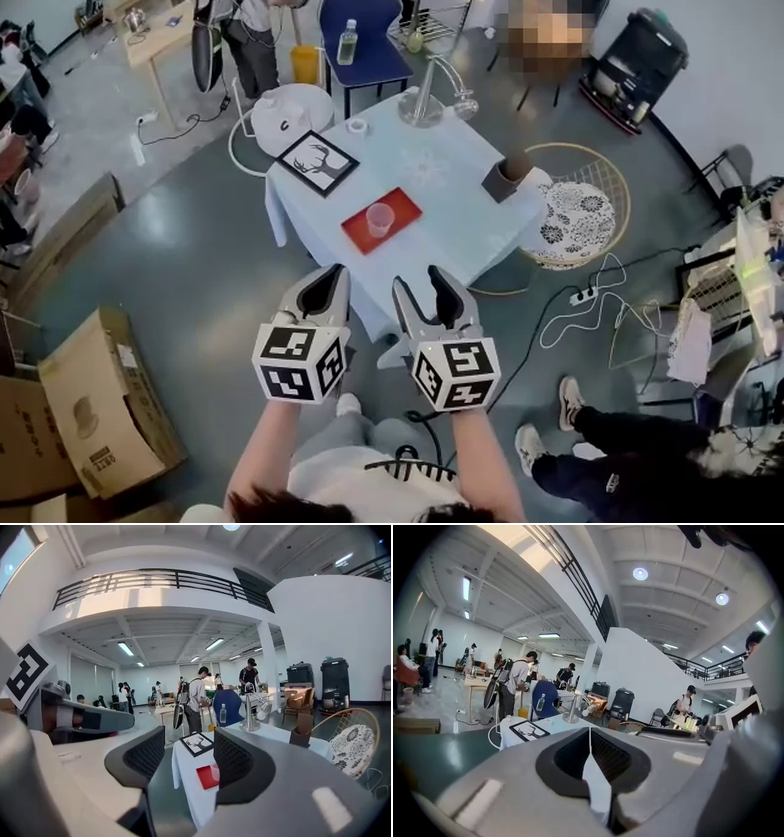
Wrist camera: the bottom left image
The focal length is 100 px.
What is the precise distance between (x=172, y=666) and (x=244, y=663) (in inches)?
144.78

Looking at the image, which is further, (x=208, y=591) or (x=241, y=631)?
(x=241, y=631)

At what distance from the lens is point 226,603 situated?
5.874 feet

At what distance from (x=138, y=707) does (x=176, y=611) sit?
4561 millimetres

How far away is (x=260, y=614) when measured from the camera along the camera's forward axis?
6.909 feet

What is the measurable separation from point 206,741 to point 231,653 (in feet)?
16.110

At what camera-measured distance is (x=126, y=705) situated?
3.604 meters

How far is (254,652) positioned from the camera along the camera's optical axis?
4523mm

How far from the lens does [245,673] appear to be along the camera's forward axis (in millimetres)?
2454

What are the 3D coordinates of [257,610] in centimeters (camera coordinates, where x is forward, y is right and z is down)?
(207.5, 156.3, -175.5)

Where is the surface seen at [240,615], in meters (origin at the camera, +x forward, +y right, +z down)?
(1.881, 0.957, -1.391)

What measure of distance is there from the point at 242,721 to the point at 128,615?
2599 mm

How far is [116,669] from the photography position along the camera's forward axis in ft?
13.858

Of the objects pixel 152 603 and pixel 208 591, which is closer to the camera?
pixel 152 603

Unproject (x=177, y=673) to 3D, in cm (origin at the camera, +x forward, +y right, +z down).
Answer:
(502.8, -87.7, -35.4)

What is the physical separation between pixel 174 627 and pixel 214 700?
223.5 cm

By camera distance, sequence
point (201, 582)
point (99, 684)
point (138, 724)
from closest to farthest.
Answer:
1. point (201, 582)
2. point (138, 724)
3. point (99, 684)

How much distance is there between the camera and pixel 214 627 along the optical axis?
2.804 m

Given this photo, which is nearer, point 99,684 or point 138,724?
point 138,724

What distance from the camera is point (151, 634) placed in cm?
265.8

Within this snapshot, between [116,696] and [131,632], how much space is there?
3397 millimetres

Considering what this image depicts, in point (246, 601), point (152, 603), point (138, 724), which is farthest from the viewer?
point (138, 724)

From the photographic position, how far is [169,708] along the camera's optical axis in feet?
7.529
